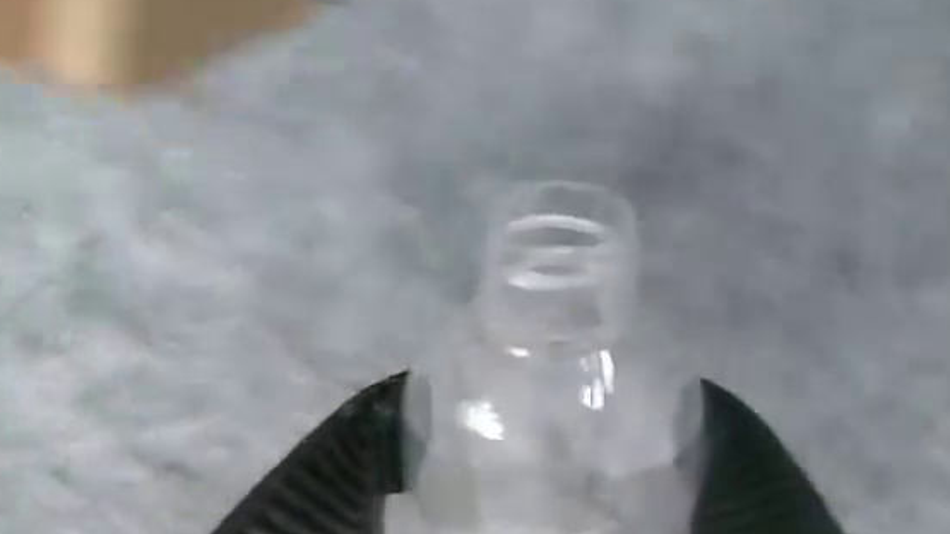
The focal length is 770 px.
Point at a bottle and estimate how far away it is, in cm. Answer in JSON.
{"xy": [553, 420], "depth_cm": 13.0}
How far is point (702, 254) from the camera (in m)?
0.127
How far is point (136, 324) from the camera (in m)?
0.142
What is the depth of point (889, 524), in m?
0.151
